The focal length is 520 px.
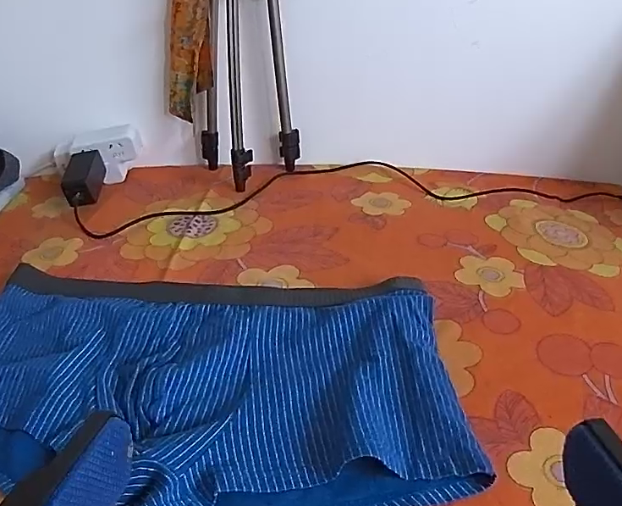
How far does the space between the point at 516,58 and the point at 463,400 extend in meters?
0.48

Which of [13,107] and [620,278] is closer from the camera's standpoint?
[620,278]

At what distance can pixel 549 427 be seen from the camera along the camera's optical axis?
0.30m

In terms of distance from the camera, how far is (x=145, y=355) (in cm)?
36.6

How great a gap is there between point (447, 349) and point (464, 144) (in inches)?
15.30

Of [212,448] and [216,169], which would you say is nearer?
[212,448]

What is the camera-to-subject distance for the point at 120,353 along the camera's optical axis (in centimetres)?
36.6

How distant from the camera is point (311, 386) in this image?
341mm

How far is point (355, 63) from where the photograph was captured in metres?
0.64

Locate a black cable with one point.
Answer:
(340, 168)

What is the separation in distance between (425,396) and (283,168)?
0.44 meters

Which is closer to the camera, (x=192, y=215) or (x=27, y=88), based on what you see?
(x=192, y=215)

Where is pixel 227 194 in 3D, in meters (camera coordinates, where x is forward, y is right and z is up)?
(0.622, -0.101, 0.071)

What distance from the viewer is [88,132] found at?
643 millimetres

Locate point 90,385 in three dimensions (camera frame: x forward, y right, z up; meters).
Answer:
(0.328, -0.153, -0.089)

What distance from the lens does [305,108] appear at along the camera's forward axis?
66.8cm

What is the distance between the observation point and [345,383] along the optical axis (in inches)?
13.38

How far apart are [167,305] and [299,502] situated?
205 millimetres
